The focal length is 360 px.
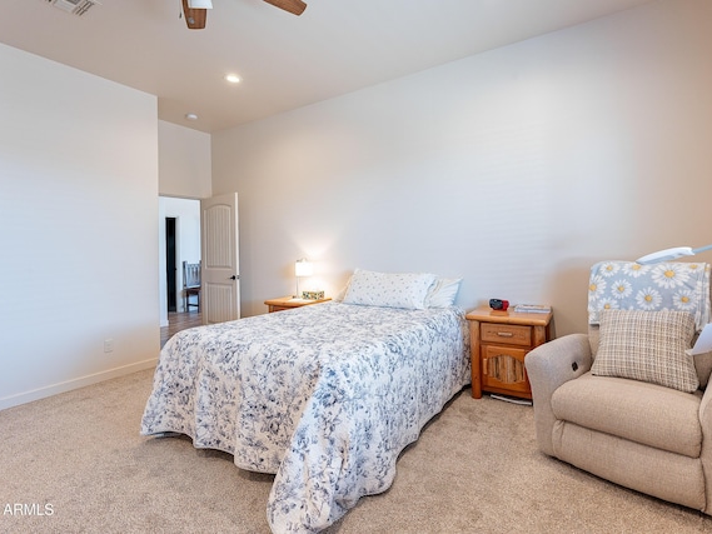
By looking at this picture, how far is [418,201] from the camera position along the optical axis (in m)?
3.48

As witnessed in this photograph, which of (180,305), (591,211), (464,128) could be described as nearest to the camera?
(591,211)

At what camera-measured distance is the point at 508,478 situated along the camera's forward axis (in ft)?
5.93

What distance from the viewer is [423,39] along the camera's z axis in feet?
9.49

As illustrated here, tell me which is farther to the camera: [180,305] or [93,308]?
[180,305]

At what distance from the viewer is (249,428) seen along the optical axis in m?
1.86

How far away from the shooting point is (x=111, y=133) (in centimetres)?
356

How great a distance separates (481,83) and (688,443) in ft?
9.42

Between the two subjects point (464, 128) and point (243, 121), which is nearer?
point (464, 128)

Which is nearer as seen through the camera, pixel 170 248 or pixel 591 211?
pixel 591 211

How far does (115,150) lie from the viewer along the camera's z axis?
11.7 feet

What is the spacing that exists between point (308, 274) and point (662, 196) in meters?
3.15

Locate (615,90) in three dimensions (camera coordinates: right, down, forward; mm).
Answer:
(1899, -1292, 2629)

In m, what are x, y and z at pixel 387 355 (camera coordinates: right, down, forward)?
(0.17, 0.47, 1.94)

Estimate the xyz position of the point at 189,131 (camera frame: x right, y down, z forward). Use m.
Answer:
(-2.21, -1.79, 4.90)

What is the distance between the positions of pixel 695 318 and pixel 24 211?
4725mm

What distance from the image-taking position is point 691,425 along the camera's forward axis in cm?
144

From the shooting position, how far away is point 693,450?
1.44 metres

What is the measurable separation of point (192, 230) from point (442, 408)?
7215 mm

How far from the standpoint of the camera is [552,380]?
6.15 feet

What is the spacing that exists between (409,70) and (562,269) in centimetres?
225

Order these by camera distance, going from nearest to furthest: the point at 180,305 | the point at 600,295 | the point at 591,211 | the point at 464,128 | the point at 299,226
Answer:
the point at 600,295 → the point at 591,211 → the point at 464,128 → the point at 299,226 → the point at 180,305

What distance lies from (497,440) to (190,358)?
1885mm
